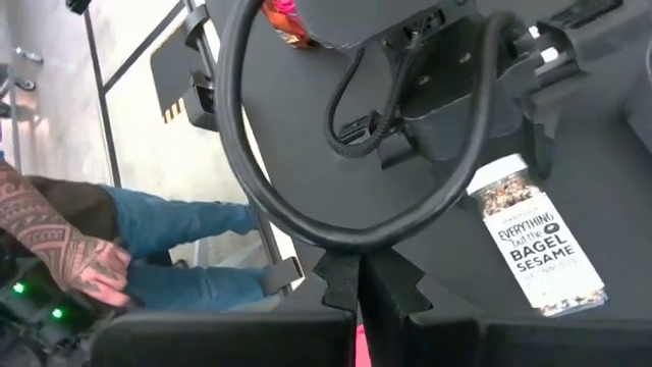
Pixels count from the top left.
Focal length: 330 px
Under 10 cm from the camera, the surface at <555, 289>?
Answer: no
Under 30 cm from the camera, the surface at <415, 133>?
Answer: yes
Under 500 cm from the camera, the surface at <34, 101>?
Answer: yes
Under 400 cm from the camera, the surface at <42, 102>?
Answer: yes
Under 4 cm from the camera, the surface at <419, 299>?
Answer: no
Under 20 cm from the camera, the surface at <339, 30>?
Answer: yes
